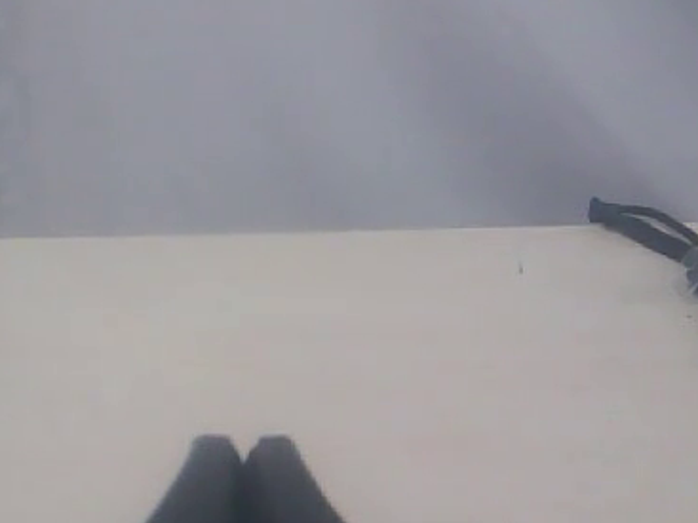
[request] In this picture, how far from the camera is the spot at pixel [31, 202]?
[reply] The spot at pixel [31, 202] sits about 893 mm away.
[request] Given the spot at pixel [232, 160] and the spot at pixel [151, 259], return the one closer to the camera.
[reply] The spot at pixel [151, 259] is closer.
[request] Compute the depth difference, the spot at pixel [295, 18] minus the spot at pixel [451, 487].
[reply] It's 374 mm deeper.
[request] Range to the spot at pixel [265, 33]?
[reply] Estimated at 817 mm.
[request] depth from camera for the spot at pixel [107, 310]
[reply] About 592 mm from the camera.
